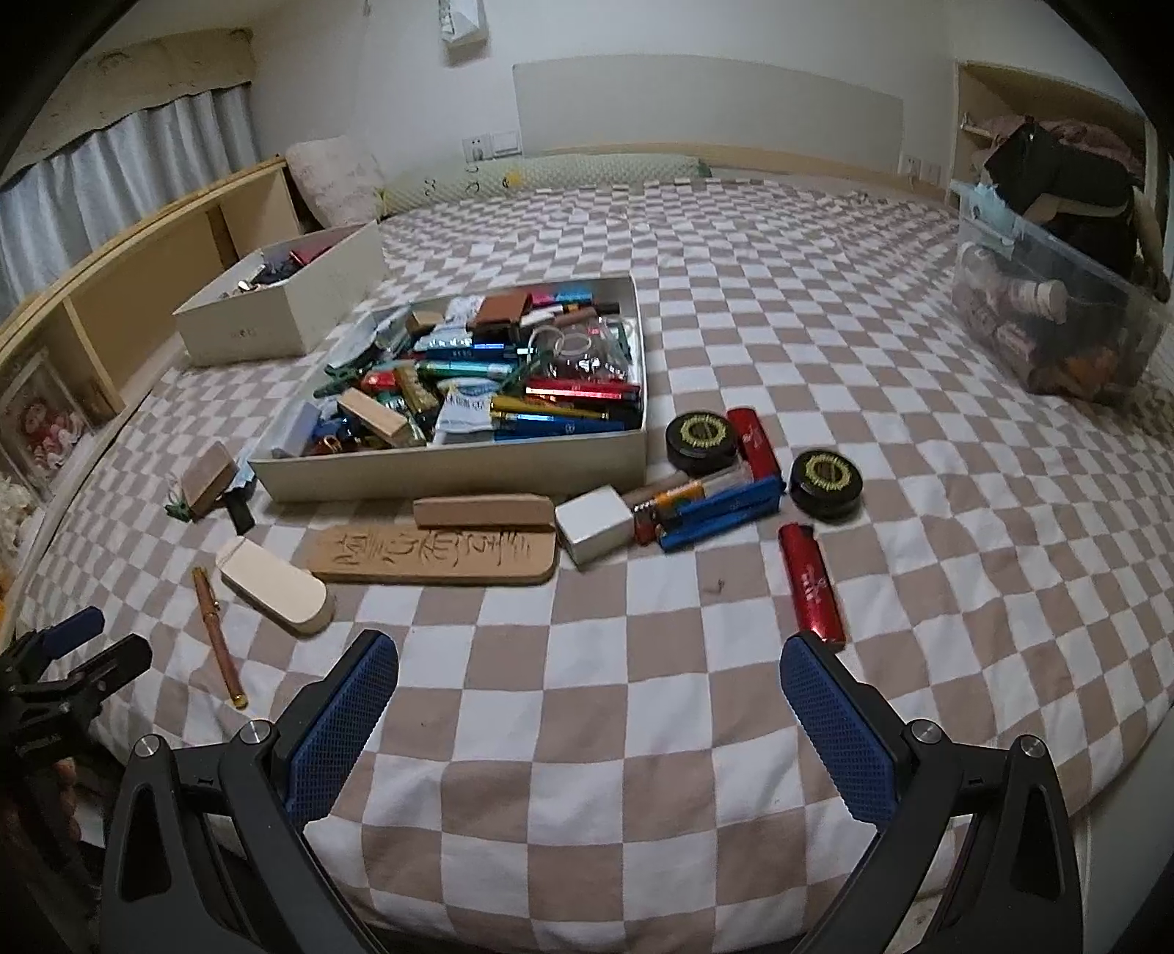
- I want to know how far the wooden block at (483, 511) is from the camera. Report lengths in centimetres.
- approx. 26.6 centimetres
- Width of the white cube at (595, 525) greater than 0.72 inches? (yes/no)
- yes
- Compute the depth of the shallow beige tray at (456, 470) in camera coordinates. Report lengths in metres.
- approx. 0.277 metres
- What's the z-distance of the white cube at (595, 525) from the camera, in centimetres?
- approx. 25.1 centimetres
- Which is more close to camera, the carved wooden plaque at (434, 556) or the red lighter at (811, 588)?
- the red lighter
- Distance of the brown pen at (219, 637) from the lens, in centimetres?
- approx. 21.5 centimetres
